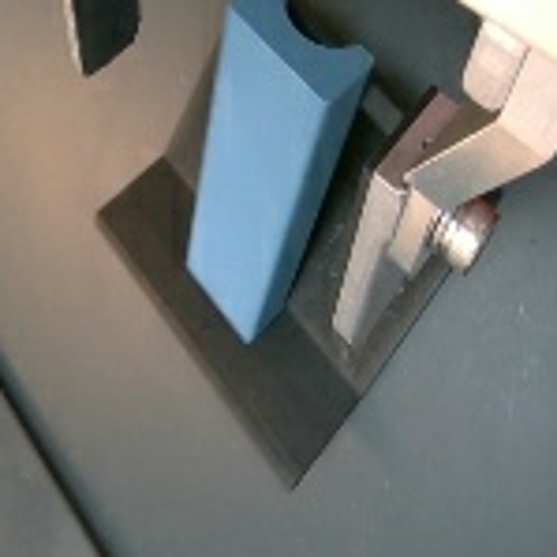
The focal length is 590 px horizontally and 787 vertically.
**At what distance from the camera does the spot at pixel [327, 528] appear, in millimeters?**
258

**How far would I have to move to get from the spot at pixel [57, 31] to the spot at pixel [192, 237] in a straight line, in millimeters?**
134

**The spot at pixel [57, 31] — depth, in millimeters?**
294

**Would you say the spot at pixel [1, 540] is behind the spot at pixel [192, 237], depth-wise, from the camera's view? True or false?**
True.

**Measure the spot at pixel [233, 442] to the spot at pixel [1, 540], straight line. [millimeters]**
136

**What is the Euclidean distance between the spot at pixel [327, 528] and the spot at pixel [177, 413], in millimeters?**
81

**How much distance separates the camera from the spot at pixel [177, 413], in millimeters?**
283

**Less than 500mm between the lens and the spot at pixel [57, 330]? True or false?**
True.

